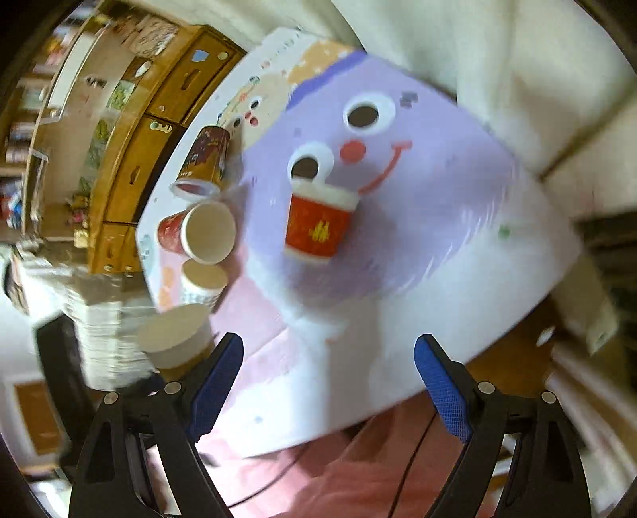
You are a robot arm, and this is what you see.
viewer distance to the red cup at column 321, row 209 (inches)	8.4
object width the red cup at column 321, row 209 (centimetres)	5.7
